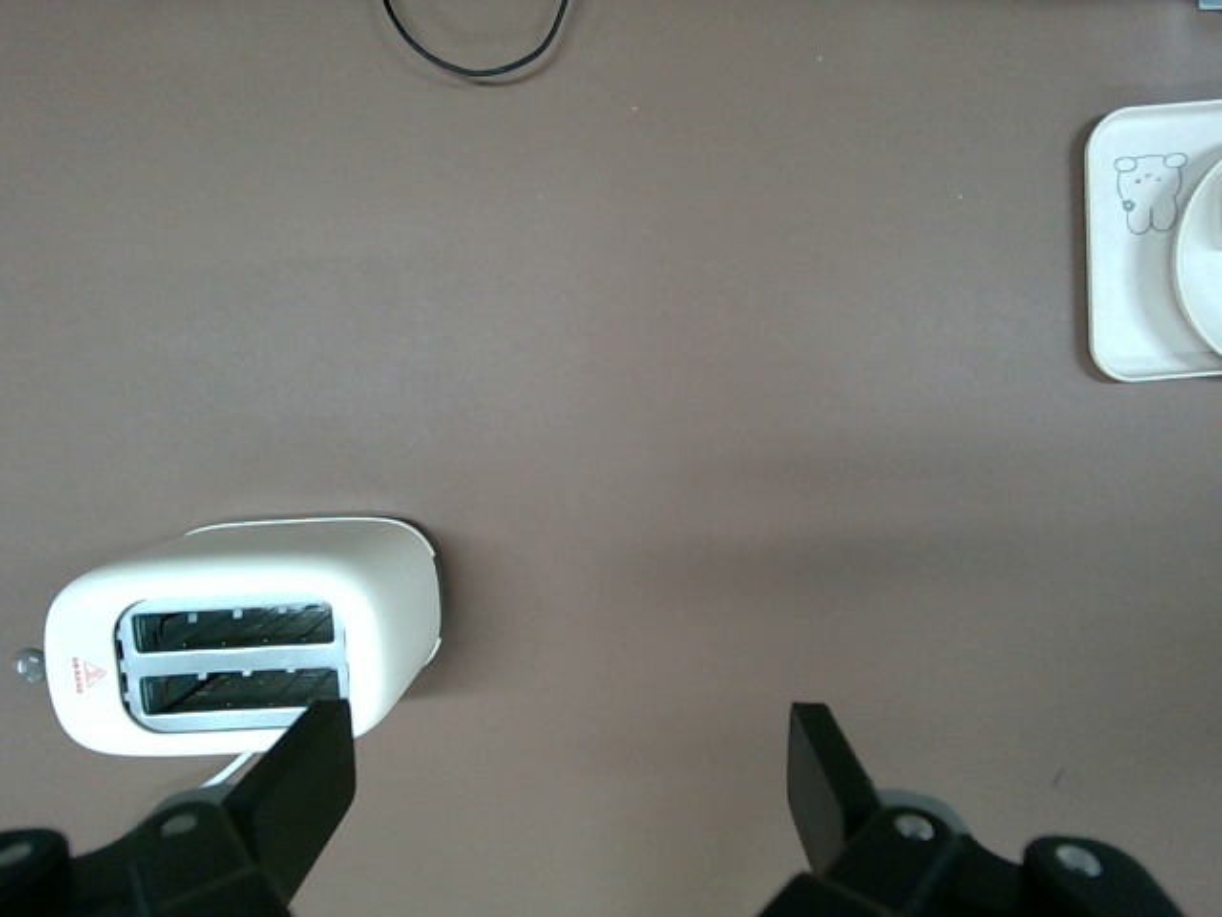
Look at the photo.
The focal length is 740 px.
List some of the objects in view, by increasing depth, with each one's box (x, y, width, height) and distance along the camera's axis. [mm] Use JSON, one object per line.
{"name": "white toaster", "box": [44, 516, 397, 241], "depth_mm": 504}
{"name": "white rectangular tray", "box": [1085, 101, 137, 281], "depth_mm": 604}

